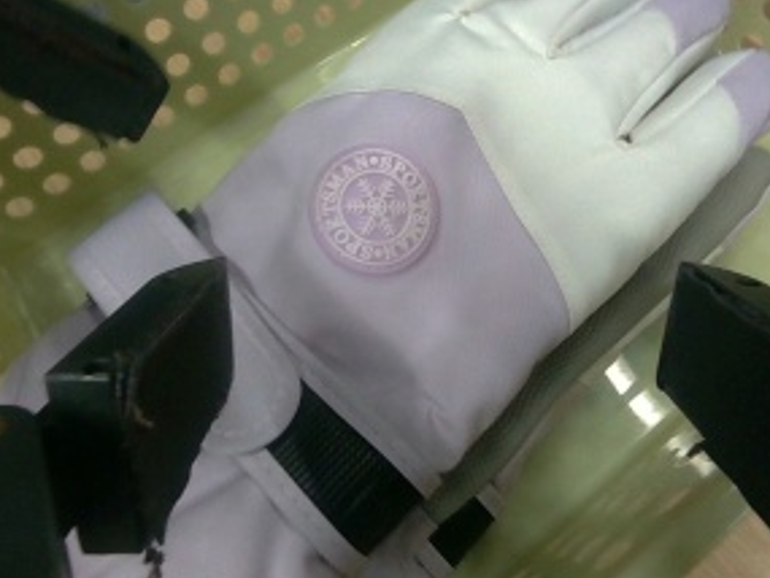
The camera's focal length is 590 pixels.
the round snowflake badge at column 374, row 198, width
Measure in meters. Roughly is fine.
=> 0.03 m.
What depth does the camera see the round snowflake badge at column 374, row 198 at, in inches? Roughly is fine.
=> 5 in.
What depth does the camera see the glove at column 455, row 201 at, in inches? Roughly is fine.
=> 6 in.
